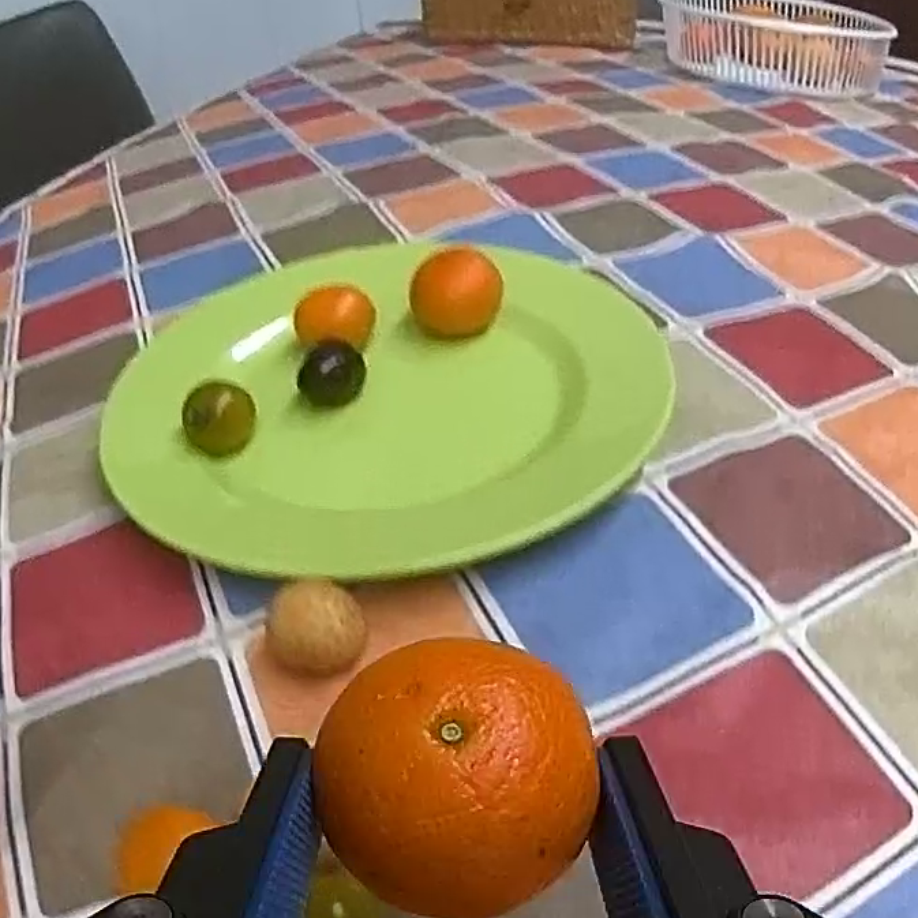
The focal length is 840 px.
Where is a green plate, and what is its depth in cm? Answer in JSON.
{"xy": [468, 450], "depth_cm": 30.0}
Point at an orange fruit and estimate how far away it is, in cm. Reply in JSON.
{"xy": [453, 759], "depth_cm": 10.0}
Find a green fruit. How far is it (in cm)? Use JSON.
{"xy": [218, 413], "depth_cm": 29.4}
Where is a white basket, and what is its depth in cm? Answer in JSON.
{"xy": [726, 32], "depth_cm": 70.0}
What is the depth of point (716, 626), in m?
0.24
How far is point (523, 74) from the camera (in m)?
0.75
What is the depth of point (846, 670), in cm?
22.5
